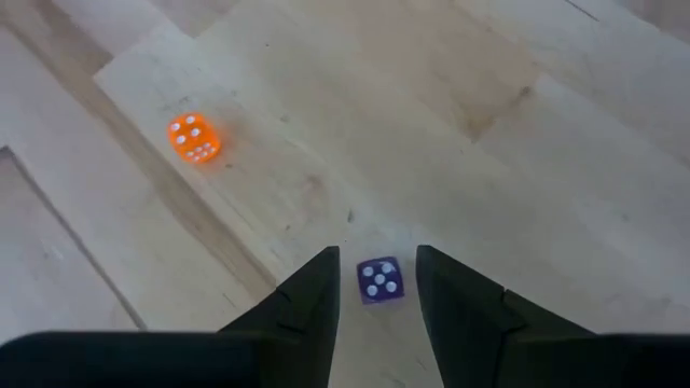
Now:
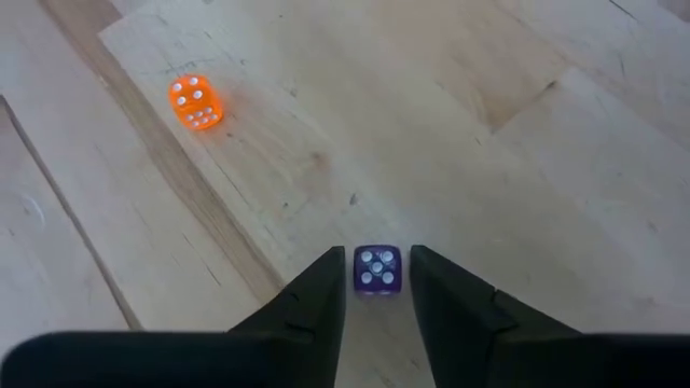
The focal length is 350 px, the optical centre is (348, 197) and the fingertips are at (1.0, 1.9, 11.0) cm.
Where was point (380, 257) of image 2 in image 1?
[381, 270]
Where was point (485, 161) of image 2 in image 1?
[470, 169]
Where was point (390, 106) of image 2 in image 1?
[376, 125]
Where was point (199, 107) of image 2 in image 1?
[198, 143]
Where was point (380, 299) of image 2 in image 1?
[385, 307]
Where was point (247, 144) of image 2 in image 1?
[246, 173]
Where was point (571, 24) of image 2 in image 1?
[540, 31]
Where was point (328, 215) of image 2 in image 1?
[328, 233]
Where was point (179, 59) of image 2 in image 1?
[173, 95]
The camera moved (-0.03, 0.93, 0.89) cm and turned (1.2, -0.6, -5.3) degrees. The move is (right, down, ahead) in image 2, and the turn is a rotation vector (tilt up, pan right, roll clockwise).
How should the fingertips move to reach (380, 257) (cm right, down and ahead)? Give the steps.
In image 1: (381, 270)
Lens distortion: small
With the camera's turn undone = (381, 270) rotated by (-1.2, 0.6, 5.3) degrees = (378, 281)
Disparity in y = 281 - 257 = 24 px
Pixels from centre = 281 - 197 = 84 px
Depth = (focal length × move down - pixels from centre × move ahead) / disparity = (350 × 0.93 - 84 × 0.89) / 24 = (325.5 - 74.76) / 24 = 250.74 / 24 = 10.4 cm
Right of the camera = (x - centre x) × depth / focal length = (380 - 348) × 10.4 / 350 = 1.0 cm
Down from the camera = (y - centre y) × depth / focal length = (257 - 197) × 10.4 / 350 = 1.8 cm
Offset = (right, down, depth) - fingertips = (1.0, 1.8, 10.4) - (1.0, 1.9, 11.0) = (0.0, -0.1, -0.6) cm
Between the fingers? yes
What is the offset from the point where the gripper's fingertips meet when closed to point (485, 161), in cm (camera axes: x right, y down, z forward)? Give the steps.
In image 1: (470, 169)
Lens distortion: small
With the camera's turn undone = (470, 169) rotated by (-1.2, 0.6, 5.3) degrees = (476, 188)
Disparity in y = 188 - 161 = 27 px
Pixels from centre = 188 - 197 = -9 px
Depth = (focal length × move down - pixels from centre × move ahead) / disparity = (350 × 0.93 - (-9) × 0.89) / 27 = (325.5 - (-8.01)) / 27 = 333.51 / 27 = 12.4 cm
Right of the camera = (x - centre x) × depth / focal length = (485 - 348) × 12.4 / 350 = 4.9 cm
Down from the camera = (y - centre y) × depth / focal length = (161 - 197) × 12.4 / 350 = -1.3 cm
Offset = (right, down, depth) - fingertips = (4.9, -1.3, 12.4) - (1.0, 1.9, 11.0) = (3.9, -3.2, 1.4) cm
Between the fingers? no
